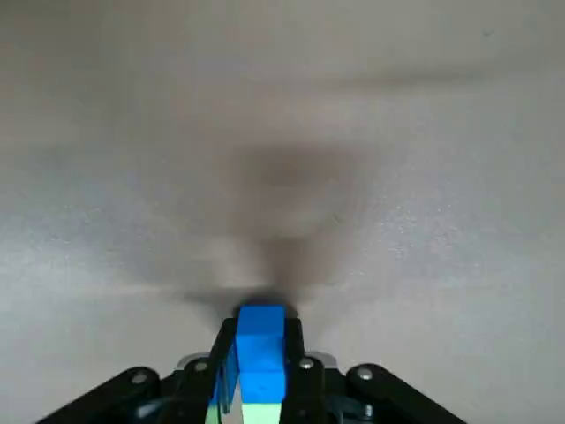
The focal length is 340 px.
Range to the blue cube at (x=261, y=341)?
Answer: About 0.132 m
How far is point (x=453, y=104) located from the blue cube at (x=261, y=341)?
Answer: About 0.112 m
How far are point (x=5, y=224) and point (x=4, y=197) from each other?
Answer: About 0.012 m
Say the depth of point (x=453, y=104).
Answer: About 0.120 m
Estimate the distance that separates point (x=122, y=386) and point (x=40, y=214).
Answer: About 0.083 m
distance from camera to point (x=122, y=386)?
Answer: About 0.098 m
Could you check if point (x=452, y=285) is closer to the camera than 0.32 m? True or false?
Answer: True
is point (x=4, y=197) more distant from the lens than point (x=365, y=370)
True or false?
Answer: True
